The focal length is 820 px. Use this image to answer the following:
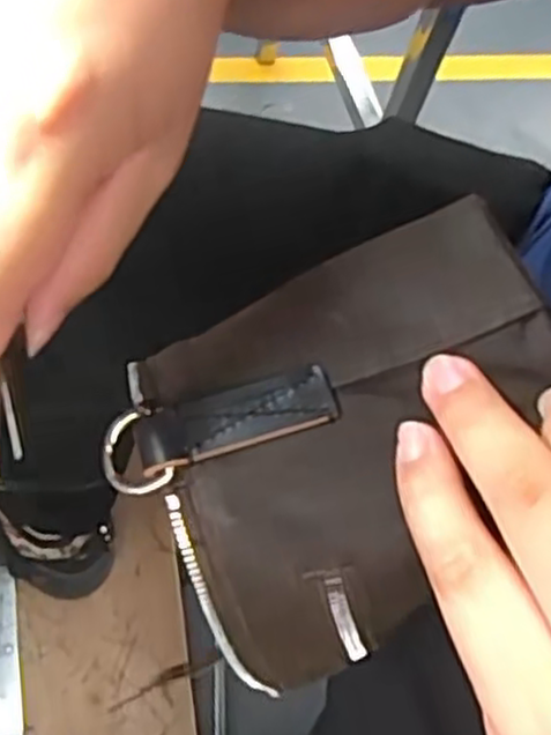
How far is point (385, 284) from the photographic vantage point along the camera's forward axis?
24.8cm

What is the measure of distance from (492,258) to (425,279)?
0.064 ft

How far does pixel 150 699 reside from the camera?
88.0 cm

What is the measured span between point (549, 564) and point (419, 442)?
0.046 metres

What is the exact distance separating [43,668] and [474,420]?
0.779 meters

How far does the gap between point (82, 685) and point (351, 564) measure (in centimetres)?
73.5

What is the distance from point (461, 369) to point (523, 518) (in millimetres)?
49

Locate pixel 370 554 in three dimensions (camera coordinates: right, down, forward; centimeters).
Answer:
(2.3, 4.7, 22.9)

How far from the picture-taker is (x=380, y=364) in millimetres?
234

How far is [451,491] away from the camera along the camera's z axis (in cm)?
21.1

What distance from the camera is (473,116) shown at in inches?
61.07

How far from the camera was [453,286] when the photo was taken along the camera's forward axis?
9.55 inches

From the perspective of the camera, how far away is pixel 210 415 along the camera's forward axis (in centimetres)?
22.7

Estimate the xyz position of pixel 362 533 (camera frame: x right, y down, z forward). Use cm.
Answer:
(2.1, 4.1, 22.5)

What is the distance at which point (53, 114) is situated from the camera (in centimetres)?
16.6

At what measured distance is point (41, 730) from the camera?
855 millimetres

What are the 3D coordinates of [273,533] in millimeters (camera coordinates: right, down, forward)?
(-2, 42, 224)

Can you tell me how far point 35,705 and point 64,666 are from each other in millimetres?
45
